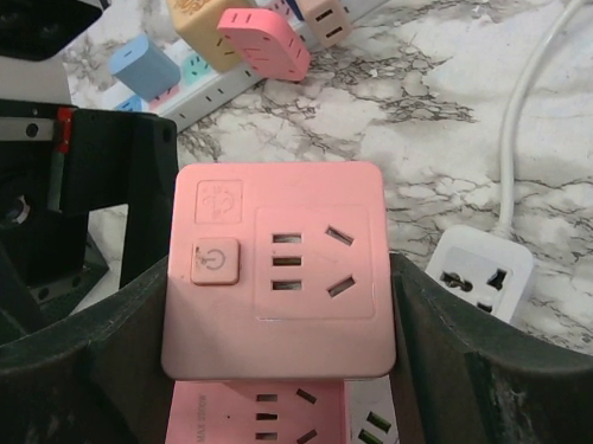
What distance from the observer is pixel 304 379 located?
11.5 cm

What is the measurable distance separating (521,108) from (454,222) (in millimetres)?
86

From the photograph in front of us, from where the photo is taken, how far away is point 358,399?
24.5 centimetres

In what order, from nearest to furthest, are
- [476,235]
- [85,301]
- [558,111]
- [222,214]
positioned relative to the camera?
1. [222,214]
2. [476,235]
3. [558,111]
4. [85,301]

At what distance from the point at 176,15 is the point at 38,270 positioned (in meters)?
0.221

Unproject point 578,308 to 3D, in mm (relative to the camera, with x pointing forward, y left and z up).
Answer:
(237, -146, -45)

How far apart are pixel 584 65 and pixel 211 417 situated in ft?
0.953

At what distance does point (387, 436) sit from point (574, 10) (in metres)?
0.275

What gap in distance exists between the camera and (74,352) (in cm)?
7.7

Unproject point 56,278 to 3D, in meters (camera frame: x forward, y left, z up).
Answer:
(0.228, 0.116, -0.028)

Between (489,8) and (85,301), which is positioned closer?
(489,8)

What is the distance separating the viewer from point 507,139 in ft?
0.919

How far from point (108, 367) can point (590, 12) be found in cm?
34.5

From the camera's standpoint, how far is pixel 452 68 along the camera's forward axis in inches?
12.69

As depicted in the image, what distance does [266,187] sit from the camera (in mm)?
126

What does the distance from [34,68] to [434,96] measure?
244 millimetres

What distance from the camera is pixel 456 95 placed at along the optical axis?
314mm

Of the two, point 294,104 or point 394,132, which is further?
point 294,104

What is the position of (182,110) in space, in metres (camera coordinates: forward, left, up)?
(0.409, 0.101, 0.098)

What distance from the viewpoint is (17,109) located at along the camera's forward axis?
18.8 centimetres

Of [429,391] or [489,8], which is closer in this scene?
[429,391]

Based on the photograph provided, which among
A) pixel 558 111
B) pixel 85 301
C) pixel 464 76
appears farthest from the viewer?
pixel 85 301

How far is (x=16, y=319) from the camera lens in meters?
0.146
